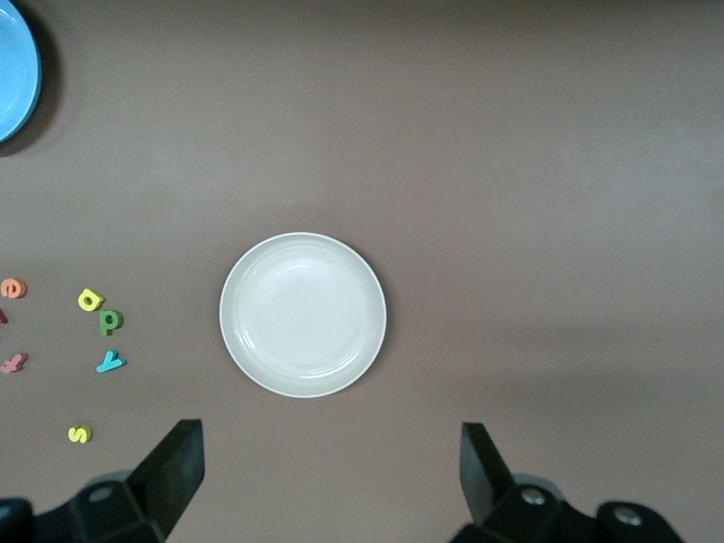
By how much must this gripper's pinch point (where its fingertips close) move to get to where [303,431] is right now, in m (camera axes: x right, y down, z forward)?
(-0.067, 0.141, 0.390)

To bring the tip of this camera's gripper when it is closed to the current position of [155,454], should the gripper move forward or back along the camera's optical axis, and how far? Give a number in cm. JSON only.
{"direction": "back", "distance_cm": 3.9}

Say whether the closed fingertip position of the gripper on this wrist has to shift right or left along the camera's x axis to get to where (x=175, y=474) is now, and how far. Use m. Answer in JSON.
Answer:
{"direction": "left", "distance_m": 0.044}

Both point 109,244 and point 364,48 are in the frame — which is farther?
point 109,244

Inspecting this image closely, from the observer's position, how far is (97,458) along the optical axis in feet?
1.877

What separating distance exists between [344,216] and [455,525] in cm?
41.6

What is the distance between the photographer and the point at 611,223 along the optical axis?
51.1 cm

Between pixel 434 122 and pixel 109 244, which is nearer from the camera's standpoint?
pixel 434 122

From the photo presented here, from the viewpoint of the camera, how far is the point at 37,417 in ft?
1.871

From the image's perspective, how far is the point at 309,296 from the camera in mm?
533

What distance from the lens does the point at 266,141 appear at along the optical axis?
0.521m

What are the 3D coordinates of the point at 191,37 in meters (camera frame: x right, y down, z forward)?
(-0.205, -0.279, 0.514)

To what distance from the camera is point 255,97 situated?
0.517m

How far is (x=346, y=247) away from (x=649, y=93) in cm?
38.9

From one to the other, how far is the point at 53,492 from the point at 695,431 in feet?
2.711

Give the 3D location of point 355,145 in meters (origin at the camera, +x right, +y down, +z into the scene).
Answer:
(-0.011, -0.151, 0.517)

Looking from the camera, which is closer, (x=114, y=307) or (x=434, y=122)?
(x=434, y=122)

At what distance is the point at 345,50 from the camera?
1.663 feet

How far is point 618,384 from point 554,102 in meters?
0.345

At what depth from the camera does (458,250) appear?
1.716 feet

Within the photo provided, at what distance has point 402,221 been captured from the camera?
1.715ft

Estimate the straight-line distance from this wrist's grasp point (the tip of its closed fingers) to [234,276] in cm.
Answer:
38.4

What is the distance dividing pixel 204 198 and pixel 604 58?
1.624ft

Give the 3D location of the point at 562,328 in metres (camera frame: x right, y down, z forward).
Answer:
(0.239, 0.067, 0.526)

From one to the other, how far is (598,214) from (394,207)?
24.0 cm
